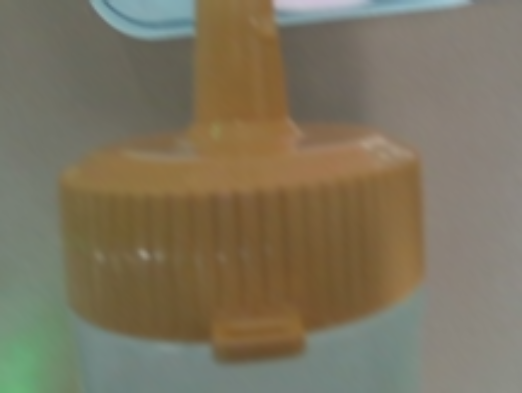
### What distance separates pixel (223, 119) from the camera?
25.8 centimeters

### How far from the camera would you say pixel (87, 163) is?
32.9 centimeters

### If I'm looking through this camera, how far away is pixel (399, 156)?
29.3 centimeters

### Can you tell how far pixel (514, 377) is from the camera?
37.7 centimeters

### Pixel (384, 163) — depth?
28.8 centimeters

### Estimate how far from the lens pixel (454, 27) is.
25.1 centimeters

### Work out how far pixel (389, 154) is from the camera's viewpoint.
29.0 centimeters

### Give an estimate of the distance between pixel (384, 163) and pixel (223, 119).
7.8 centimeters

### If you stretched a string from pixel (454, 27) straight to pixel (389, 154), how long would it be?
6.5 centimeters

